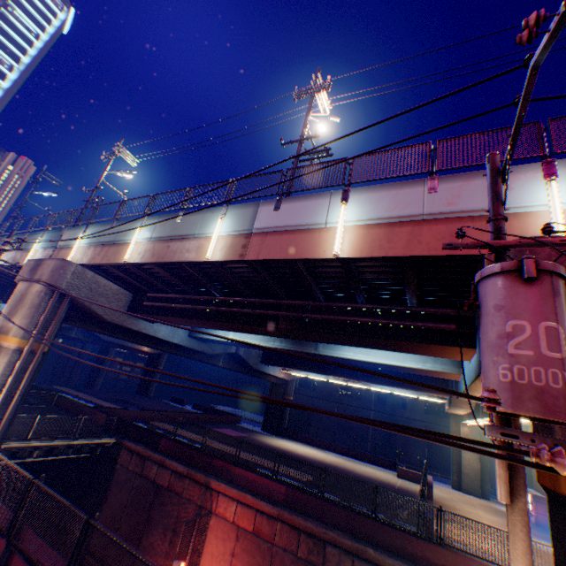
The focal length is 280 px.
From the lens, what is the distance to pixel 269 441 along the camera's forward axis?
100 ft

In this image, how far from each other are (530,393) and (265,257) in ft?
25.6

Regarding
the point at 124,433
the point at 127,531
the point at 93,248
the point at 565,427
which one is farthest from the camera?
the point at 124,433

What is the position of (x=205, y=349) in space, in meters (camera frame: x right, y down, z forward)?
(-6.35, 5.48, 23.22)

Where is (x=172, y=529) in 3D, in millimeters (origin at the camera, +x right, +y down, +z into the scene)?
(-6064, 13565, 15586)

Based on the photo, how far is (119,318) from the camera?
1681 cm

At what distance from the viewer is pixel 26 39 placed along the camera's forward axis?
43.9 m

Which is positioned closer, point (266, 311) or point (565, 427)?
point (565, 427)

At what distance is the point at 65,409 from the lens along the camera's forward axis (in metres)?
23.6

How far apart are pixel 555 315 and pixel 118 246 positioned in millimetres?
15775

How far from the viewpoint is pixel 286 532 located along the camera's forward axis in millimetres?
13227

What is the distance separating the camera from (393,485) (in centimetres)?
2334

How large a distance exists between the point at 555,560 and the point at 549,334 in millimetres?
4943

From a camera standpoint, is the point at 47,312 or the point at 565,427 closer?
the point at 565,427

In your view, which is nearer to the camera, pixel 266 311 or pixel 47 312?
pixel 266 311

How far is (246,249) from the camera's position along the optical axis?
1019 cm

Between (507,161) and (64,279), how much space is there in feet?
57.8

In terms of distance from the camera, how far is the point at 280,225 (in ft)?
32.6

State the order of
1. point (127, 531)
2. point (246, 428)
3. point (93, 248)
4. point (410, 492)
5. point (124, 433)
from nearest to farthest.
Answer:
point (93, 248)
point (127, 531)
point (124, 433)
point (410, 492)
point (246, 428)

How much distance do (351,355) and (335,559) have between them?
8.73 m

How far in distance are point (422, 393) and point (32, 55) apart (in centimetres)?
7288

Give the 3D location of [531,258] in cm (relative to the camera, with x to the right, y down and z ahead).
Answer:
(265, -26, 302)

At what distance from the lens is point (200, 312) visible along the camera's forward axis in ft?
47.9
